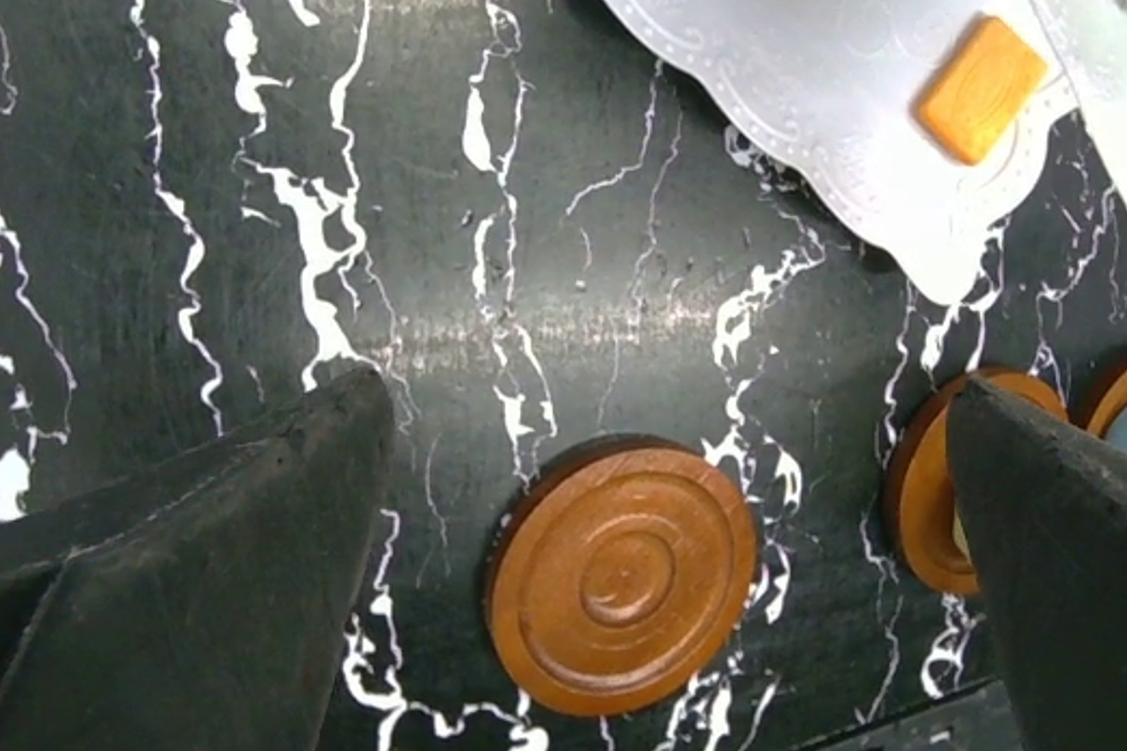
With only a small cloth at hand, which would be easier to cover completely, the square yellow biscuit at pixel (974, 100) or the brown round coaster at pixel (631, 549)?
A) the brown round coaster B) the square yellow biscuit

B

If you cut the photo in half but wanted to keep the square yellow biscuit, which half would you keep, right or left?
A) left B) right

B

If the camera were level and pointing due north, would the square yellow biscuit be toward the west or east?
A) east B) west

A

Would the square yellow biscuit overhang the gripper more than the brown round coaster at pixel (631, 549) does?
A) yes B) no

B

